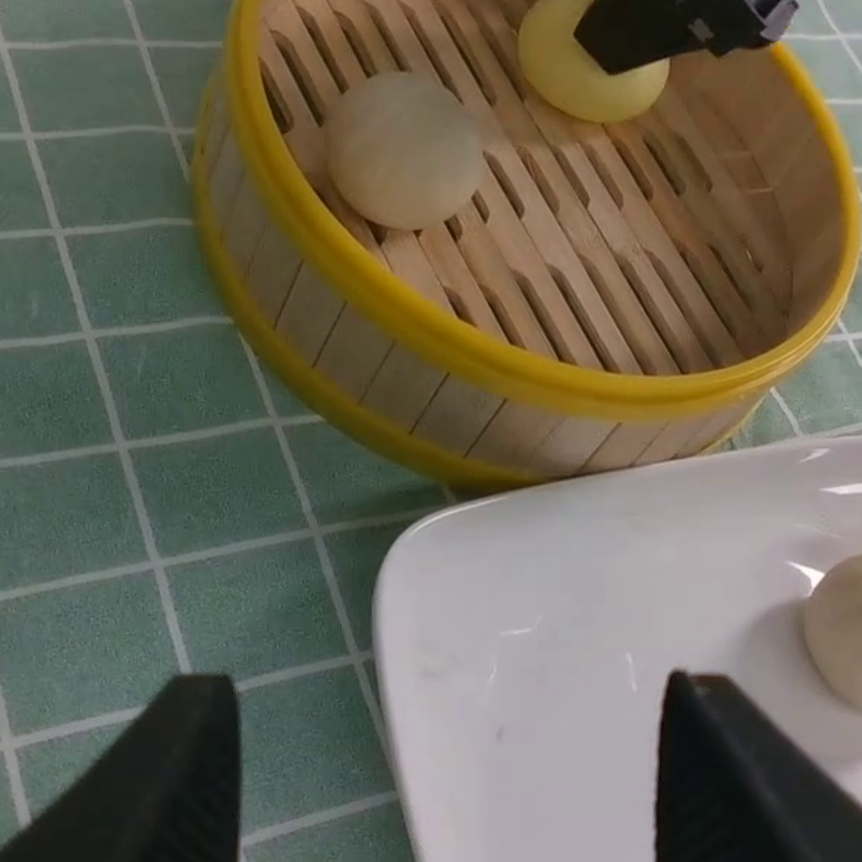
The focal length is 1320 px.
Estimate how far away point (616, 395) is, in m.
0.38
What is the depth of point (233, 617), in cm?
37.4
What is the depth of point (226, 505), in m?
0.39
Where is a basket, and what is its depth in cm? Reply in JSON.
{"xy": [560, 336], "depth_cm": 43.6}
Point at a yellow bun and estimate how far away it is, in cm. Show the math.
Position in the image: (592, 94)
Opposite edges: (537, 3), (634, 115)
Span in the image = √((634 − 537)² + (115 − 3)²) = 148 px
Physical span ≈ 5.4 cm
Distance = focal length × physical span / span in the image = 1320 × 5.4 / 148 = 48.2 cm
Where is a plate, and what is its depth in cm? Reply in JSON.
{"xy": [579, 585], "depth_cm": 41.1}
